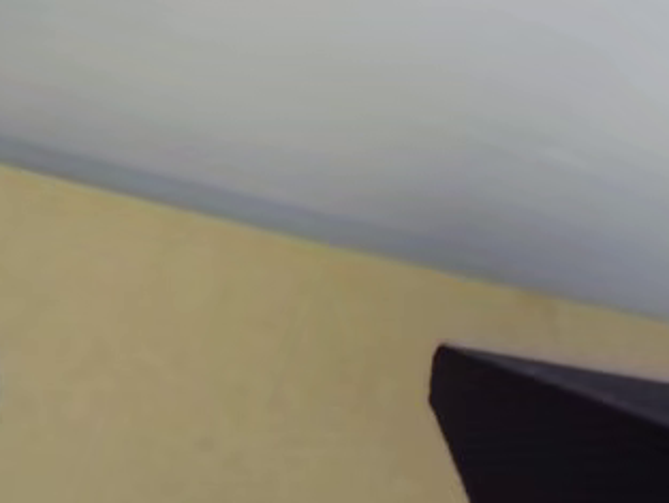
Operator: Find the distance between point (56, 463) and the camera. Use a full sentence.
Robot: The estimated depth of point (56, 463) from the camera is 43.6 cm.
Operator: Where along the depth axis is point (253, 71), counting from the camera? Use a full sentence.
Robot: Point (253, 71) is at a depth of 54.6 cm.
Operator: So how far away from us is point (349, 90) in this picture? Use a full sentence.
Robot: The estimated depth of point (349, 90) from the camera is 56.4 cm.
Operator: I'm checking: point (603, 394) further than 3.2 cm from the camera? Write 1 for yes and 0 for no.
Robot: 1
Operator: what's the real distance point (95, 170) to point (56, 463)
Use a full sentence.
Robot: A straight line from point (95, 170) to point (56, 463) would be 28.6 cm long.
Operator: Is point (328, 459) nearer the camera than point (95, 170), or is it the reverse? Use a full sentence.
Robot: Measured from the camera, the closer of point (328, 459) and point (95, 170) is point (328, 459).
